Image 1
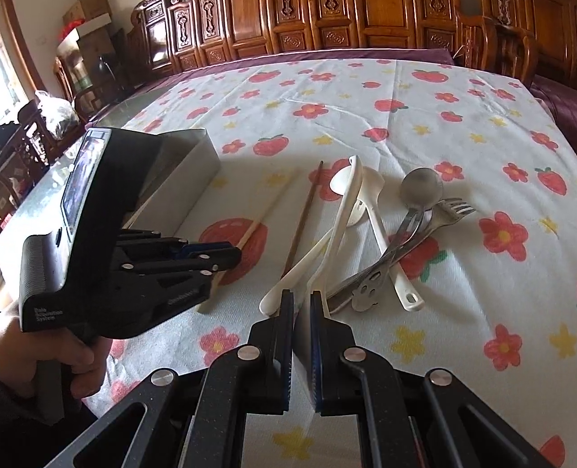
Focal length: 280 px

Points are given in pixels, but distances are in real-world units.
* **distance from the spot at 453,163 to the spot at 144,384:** 33.3cm.
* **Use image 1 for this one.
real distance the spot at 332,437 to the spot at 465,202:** 23.7cm.
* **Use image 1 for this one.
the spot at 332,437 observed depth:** 13.9cm.
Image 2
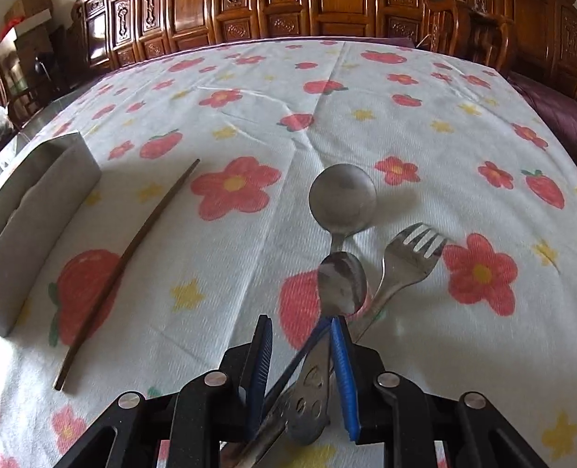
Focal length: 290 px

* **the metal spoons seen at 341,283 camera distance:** 13.7cm.
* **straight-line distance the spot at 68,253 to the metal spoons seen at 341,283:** 21.9cm.
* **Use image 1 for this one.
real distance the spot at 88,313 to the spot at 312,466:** 15.8cm.
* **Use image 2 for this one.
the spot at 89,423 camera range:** 10.5cm.
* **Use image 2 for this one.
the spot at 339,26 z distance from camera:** 92.8cm.
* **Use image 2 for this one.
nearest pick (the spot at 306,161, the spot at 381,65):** The spot at 306,161.
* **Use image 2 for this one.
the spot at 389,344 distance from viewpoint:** 12.4cm.
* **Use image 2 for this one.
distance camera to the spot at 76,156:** 21.1cm.
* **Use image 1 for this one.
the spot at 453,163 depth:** 27.0cm.
